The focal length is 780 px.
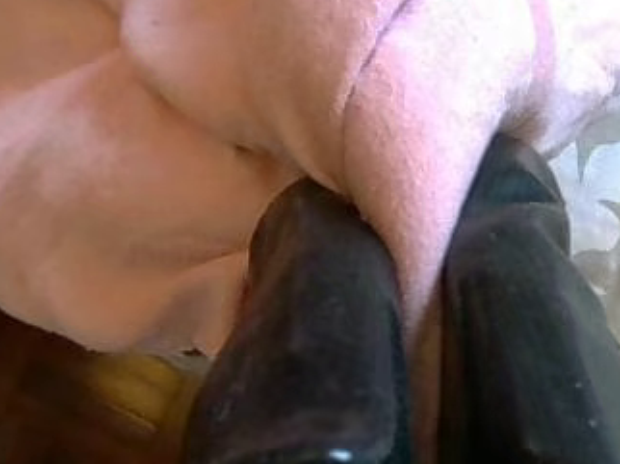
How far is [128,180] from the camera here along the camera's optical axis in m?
0.117

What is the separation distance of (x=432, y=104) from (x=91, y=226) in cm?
7.0

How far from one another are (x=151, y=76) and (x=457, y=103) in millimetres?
57

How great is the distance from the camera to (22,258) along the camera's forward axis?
12.9 cm

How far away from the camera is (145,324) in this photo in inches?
4.58

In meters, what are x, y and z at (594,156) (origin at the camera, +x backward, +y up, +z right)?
(-0.246, 0.025, 0.092)

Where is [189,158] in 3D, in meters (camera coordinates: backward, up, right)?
(-0.110, 0.010, -0.017)

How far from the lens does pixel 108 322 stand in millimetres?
120

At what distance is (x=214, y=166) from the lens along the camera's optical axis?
0.107 meters

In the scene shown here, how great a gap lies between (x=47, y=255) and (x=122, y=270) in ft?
0.051

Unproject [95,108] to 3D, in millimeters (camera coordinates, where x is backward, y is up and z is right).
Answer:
(-126, 19, -34)

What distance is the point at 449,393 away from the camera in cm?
6.2

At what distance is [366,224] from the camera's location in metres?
0.067

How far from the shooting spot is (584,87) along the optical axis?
9.4cm

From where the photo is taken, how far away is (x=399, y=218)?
65 millimetres
